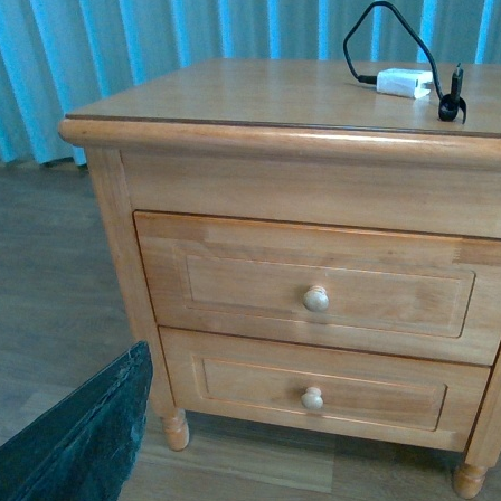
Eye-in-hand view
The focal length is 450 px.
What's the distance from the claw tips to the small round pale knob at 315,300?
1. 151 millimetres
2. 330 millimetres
2.
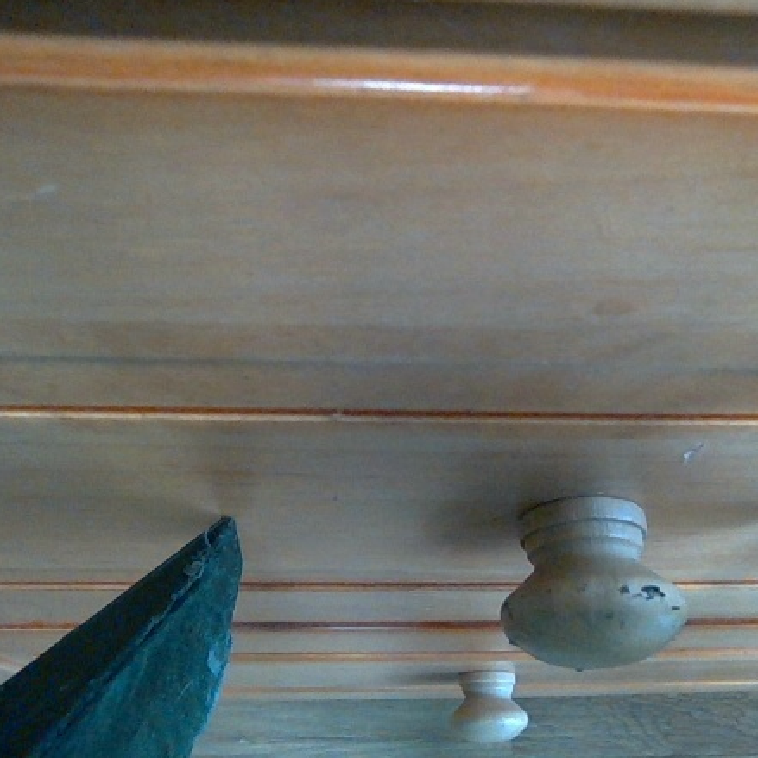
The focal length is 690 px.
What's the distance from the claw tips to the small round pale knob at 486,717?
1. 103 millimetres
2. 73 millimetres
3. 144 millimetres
3.
